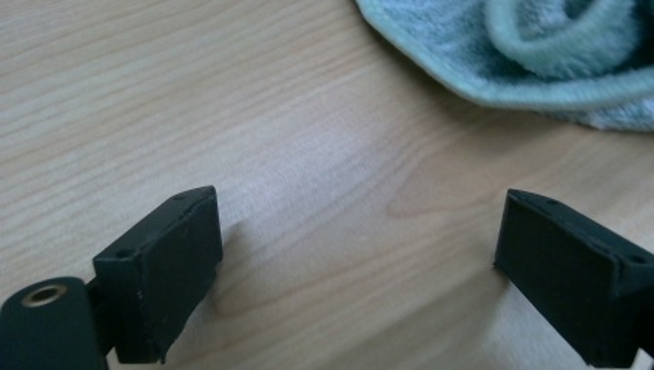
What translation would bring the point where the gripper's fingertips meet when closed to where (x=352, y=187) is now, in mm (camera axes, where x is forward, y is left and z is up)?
(-4, 2, 6)

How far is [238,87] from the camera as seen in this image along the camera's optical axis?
0.124 metres

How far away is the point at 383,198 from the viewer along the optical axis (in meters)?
0.107

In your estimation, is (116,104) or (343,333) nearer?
(343,333)

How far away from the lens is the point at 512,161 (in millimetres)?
112

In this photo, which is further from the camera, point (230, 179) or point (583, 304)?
point (230, 179)

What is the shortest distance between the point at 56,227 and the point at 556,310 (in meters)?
0.136

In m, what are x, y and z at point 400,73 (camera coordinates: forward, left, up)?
(0.127, -0.028, 0.043)

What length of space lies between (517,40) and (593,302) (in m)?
0.078

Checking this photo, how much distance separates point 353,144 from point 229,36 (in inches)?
2.72

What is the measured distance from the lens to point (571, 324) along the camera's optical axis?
67 millimetres

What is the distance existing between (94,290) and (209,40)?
0.344 ft

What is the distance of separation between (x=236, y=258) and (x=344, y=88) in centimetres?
7.1

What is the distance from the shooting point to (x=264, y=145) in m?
0.114

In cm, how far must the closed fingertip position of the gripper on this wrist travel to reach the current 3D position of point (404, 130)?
3.1

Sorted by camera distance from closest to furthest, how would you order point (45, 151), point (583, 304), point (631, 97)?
point (583, 304) < point (631, 97) < point (45, 151)

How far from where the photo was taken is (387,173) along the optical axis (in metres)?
0.111

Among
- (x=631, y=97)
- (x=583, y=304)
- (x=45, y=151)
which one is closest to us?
(x=583, y=304)

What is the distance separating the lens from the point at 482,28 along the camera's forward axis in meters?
0.129

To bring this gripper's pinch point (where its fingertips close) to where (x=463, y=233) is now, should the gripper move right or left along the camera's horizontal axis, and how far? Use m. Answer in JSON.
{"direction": "right", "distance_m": 0.032}

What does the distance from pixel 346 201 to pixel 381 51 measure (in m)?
0.065

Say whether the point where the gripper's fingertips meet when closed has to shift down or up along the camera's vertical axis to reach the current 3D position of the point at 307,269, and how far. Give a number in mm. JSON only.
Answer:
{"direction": "down", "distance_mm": 18}

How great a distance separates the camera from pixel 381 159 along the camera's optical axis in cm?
11.3

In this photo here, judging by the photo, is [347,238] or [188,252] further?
[347,238]

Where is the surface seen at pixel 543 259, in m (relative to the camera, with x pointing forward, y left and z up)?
(0.073, -0.048, -0.016)

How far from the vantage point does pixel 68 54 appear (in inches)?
5.06

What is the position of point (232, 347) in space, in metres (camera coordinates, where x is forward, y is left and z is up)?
(0.090, 0.025, -0.044)
